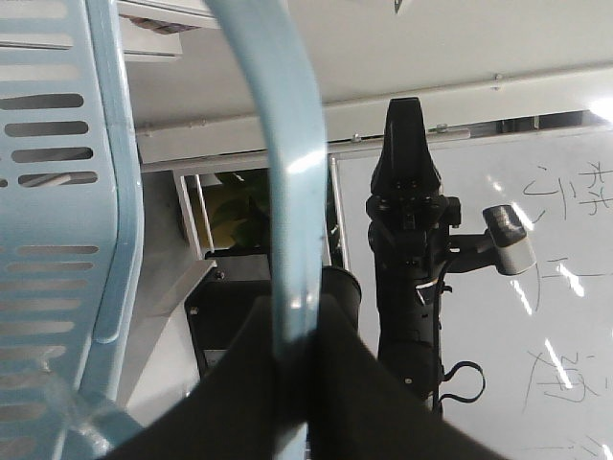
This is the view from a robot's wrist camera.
Question: quick q: point column 579, row 162 under 44 centimeters from the cam? Write 1 for yes and 0 for no.
Answer: 0

Question: distance camera point column 486, row 383
I need it in cm.
Answer: 123.2 centimeters

Question: Give me the range from the camera to point column 485, row 368. I need it in cm.
Answer: 121.8 centimeters

Question: How long would a straight line from point column 486, row 383 to point column 90, row 401 be? I need it in cm.
Answer: 121.8 centimeters

